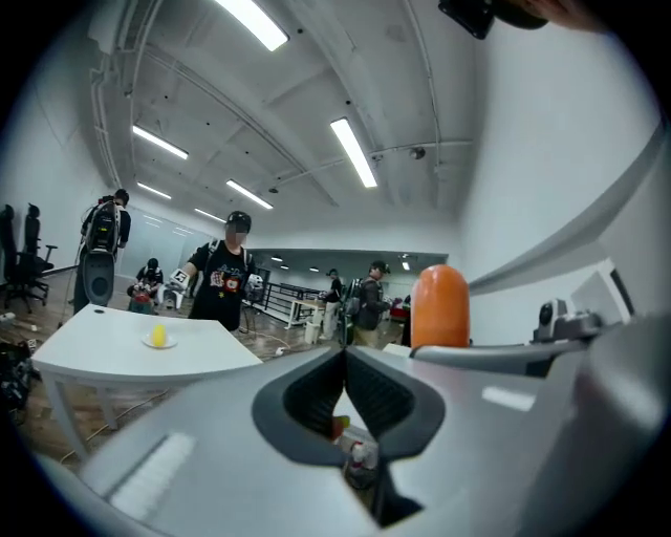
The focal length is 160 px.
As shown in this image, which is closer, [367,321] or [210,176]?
[367,321]

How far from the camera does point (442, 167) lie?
1687mm

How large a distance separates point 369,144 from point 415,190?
1.27 m

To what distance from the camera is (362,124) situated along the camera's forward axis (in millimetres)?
1632

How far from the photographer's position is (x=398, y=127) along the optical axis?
155.7cm

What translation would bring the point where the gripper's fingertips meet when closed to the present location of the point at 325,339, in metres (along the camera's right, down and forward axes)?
(-0.220, 1.307, 2.770)

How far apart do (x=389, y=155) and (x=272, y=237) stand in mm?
3719

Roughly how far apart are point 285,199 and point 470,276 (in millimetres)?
4279

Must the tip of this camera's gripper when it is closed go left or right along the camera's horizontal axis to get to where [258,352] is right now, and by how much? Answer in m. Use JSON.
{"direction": "left", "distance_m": 1.095}

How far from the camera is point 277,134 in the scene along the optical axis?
1940 millimetres

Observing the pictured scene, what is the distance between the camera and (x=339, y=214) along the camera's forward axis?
3649mm

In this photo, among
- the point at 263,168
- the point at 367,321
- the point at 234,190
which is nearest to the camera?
the point at 367,321

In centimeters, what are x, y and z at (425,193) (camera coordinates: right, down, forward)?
(168.5, -143.1, 262.7)

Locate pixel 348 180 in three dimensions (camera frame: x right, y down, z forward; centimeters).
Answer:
(23.3, -170.7, 284.9)

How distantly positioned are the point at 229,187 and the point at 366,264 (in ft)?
14.64

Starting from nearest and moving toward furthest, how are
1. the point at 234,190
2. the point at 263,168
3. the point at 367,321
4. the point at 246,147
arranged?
the point at 367,321
the point at 246,147
the point at 263,168
the point at 234,190

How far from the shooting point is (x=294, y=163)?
248.6cm

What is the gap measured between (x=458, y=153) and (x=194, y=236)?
6674mm

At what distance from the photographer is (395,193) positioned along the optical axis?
2812 mm

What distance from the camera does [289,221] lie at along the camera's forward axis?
429.7 centimetres

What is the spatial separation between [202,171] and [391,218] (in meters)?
4.63

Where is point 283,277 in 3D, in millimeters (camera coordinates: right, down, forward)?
(-1810, 307, 5246)

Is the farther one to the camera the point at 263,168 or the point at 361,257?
the point at 361,257

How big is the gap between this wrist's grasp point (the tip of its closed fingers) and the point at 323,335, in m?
3.10

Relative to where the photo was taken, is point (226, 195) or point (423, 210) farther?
point (226, 195)

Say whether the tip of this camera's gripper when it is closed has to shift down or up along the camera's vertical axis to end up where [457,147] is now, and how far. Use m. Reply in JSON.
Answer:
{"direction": "up", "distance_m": 1.687}

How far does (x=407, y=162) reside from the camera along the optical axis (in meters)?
2.06
